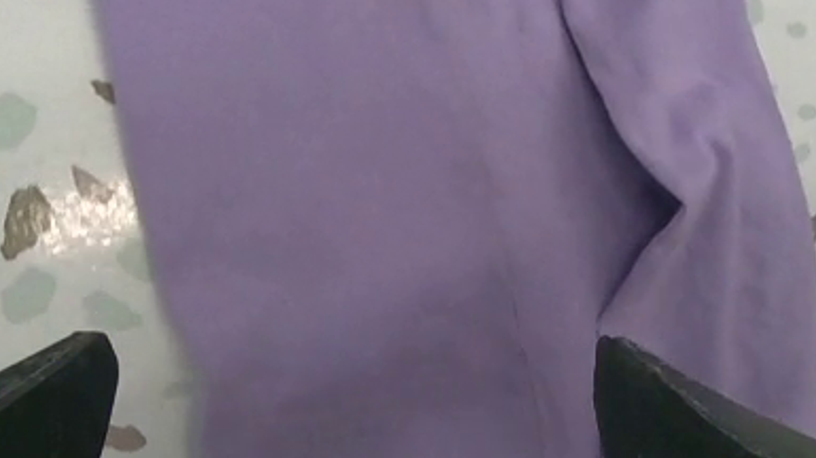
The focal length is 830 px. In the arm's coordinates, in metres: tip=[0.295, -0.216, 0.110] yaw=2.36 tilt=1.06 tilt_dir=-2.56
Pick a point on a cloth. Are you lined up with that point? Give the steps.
Cloth: pixel (452, 126)
Going straight down, the gripper lands at: (246, 359)
Gap right in the picture ~ 0.065 m
Gap up in the picture ~ 0.076 m
Picture right, in the arm's axes = (cos(yaw), sin(yaw)) = (cos(2.36), sin(2.36)) = (-0.710, 0.704)
Picture up, in the arm's axes = (-sin(yaw), cos(yaw)) = (-0.704, -0.710)
Move = gap right * picture right + gap up * picture up = 0.065 * (-0.710, 0.704) + 0.076 * (-0.704, -0.710) = (-0.100, -0.008) m
New position = tip + move = (0.295, -0.216) + (-0.100, -0.008) = (0.195, -0.224) m
Distance to move = sqrt((-0.100)**2 + (-0.008)**2) = 0.100 m
Lined up (within 0.02 m)? 0.100 >= 0.02, so no
